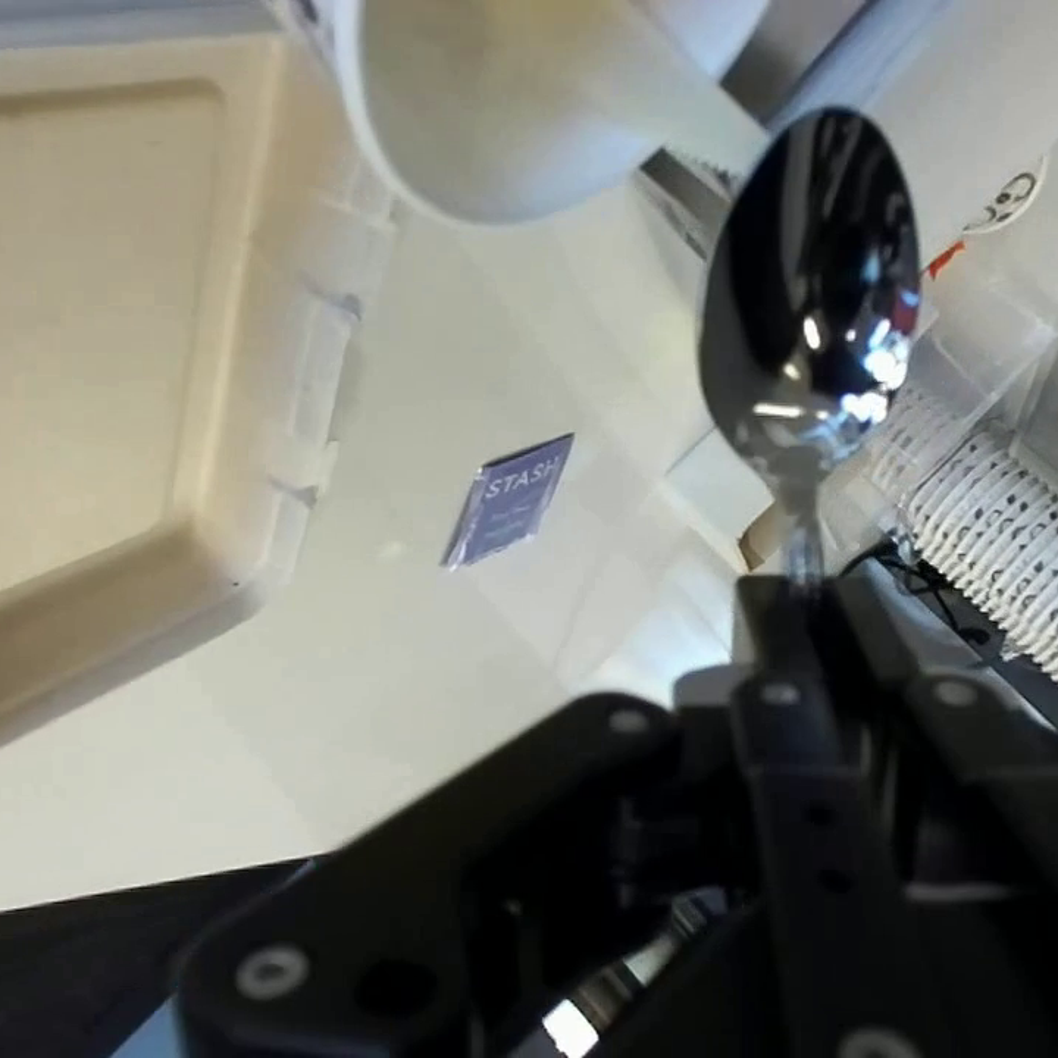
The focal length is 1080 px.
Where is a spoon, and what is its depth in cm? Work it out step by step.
Position in the image: (813, 274)
Edge pixels: (701, 328), (906, 366)
Apparent span = sqrt((906 - 701)^2 + (366 - 328)^2) = 208 px
True span ≈ 3.1 cm
Distance from the camera = focal length * true span / apparent span = 1080 * 3.1 / 208 = 16.1 cm
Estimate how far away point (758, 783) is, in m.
0.100
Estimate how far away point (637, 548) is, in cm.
76.9
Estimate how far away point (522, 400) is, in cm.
48.4
